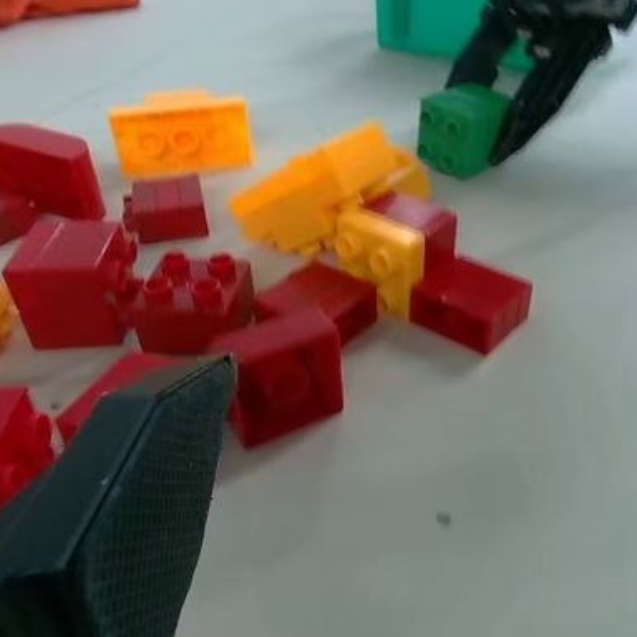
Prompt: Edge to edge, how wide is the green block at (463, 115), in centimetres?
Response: ~3.8 cm

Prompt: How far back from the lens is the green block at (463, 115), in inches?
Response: ~12.1 in

